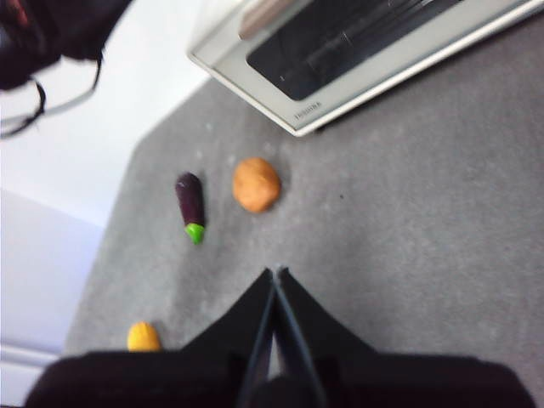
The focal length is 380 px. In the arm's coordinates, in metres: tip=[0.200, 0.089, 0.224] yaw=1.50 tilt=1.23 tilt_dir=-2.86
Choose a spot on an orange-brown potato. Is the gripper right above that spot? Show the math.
Orange-brown potato: at (257, 184)
Going straight down, the gripper lands at: (502, 398)
Error right in the picture ≈ -0.185 m
Error up in the picture ≈ 0.272 m
Picture right, in the arm's axes = (cos(yaw), sin(yaw)) = (cos(1.50), sin(1.50)) = (0.071, 0.997)
Picture up, in the arm's axes = (-sin(yaw), cos(yaw)) = (-0.997, 0.071)
Move = error right × picture right + error up × picture up = -0.185 × (0.071, 0.997) + 0.272 × (-0.997, 0.071) = (-0.284, -0.165) m
New position = tip + move = (0.200, 0.089) + (-0.284, -0.165) = (-0.084, -0.076) m
Distance to move = √((-0.284)² + (-0.165)²) = 0.328 m
Lined up (within 0.02 m)? 0.328 ≥ 0.02, so no
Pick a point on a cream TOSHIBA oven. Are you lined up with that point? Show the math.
Cream TOSHIBA oven: at (357, 51)
Going straight down, the gripper lands at: (502, 398)
Error right in the picture ≈ 0.005 m, after correcting for the viewing angle (in raw pixels, the point is left of the landing spot)
Error up in the picture ≈ 0.301 m
Picture right, in the arm's axes = (cos(yaw), sin(yaw)) = (cos(1.50), sin(1.50)) = (0.071, 0.997)
Picture up, in the arm's axes = (-sin(yaw), cos(yaw)) = (-0.997, 0.071)
Move = error right × picture right + error up × picture up = 0.005 × (0.071, 0.997) + 0.301 × (-0.997, 0.071) = (-0.300, 0.026) m
New position = tip + move = (0.200, 0.089) + (-0.300, 0.026) = (-0.100, 0.115) m
Distance to move = √((-0.300)² + 0.026²) = 0.301 m
Lined up (within 0.02 m)? 0.301 ≥ 0.02, so no
